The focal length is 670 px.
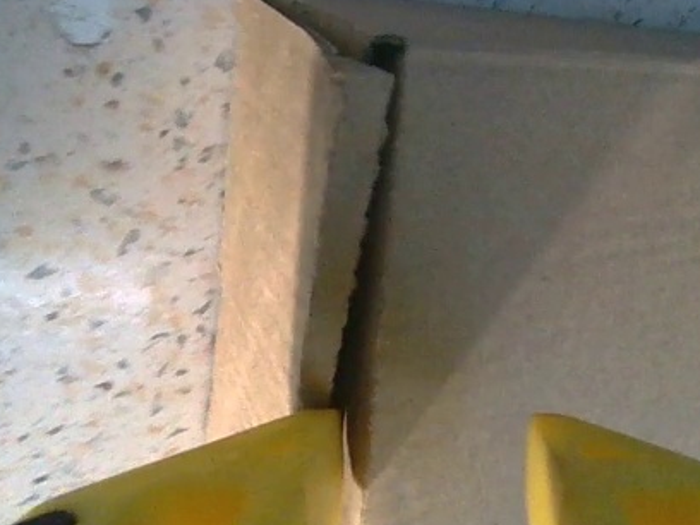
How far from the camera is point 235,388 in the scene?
0.402ft

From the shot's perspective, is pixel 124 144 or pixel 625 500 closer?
pixel 625 500

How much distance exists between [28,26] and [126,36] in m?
0.01

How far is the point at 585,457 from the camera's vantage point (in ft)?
0.25

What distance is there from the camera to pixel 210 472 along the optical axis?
0.08 metres

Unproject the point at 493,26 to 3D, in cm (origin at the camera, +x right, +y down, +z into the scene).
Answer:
(2.2, -3.7, 10.0)

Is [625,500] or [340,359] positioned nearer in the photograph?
[625,500]

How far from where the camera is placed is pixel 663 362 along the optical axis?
4.95 inches

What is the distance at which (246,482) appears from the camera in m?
0.07

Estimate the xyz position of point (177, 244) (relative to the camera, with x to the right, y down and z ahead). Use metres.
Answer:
(-0.029, -0.003, 0.119)

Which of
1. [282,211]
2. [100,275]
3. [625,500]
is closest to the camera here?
[625,500]

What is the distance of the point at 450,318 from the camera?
9.3 centimetres

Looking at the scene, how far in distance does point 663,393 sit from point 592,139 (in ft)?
0.21

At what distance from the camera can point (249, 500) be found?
0.239 ft

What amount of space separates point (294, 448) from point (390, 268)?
24 millimetres

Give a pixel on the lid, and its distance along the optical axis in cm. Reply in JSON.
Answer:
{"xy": [647, 239], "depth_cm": 10.8}

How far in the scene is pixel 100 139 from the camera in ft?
0.34
